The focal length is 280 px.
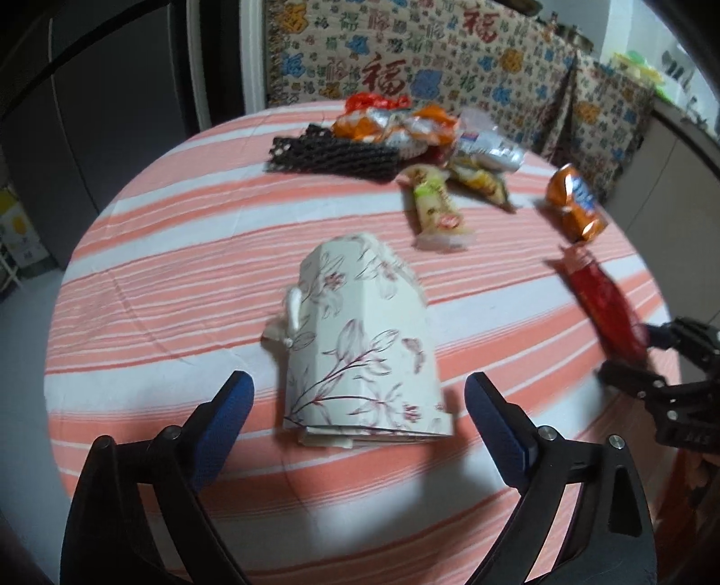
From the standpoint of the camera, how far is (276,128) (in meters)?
0.280

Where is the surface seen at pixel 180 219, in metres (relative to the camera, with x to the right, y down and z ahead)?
(-0.133, -0.058, 0.175)

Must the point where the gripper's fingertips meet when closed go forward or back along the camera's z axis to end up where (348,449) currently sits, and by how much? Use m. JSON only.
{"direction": "back", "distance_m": 0.027}

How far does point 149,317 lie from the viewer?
0.416 ft

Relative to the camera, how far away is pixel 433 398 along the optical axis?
0.319ft

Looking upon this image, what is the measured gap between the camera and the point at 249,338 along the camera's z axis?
128mm

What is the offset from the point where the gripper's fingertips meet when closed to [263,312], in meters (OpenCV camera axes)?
(-0.047, -0.027, 0.006)

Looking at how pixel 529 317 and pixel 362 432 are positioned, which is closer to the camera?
pixel 362 432

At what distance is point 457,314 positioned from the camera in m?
0.147

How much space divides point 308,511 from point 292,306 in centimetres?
8.5

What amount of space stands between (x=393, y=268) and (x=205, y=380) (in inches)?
3.94

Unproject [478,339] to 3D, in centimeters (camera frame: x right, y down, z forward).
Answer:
(6.6, 2.2, 14.0)

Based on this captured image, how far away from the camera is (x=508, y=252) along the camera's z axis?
0.603 feet

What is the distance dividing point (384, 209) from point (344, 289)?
11.3 cm

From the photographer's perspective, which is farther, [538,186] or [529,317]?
[538,186]

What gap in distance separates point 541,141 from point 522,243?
905mm

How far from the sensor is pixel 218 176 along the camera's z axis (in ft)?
0.695

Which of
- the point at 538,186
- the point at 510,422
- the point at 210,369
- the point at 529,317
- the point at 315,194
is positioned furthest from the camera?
the point at 538,186

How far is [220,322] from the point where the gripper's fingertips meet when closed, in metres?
0.073

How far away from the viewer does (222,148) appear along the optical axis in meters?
0.247

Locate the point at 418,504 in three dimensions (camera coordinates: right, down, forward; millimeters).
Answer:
(26, 86, 91)

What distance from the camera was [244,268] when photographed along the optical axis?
5.99 inches

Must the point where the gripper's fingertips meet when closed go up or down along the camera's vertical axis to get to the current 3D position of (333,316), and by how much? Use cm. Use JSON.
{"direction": "up", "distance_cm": 2.8}

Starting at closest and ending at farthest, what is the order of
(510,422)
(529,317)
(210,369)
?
1. (510,422)
2. (210,369)
3. (529,317)

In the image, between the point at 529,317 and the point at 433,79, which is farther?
the point at 433,79

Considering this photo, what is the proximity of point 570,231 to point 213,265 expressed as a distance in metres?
0.303

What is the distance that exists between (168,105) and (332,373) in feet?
2.467
